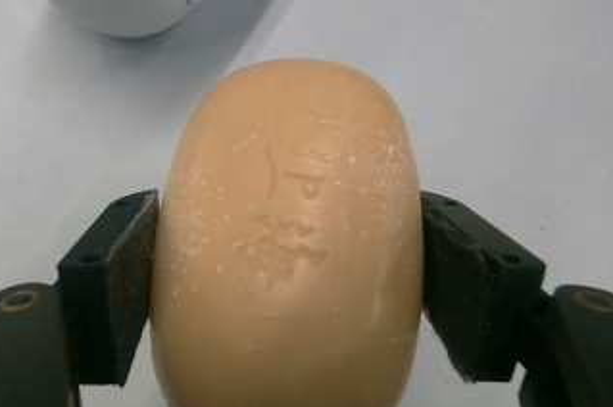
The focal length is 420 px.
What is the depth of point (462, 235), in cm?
8.2
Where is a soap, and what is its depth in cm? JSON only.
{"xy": [287, 279], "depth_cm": 7.5}
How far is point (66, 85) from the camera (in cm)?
19.1
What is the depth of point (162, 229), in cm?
9.0
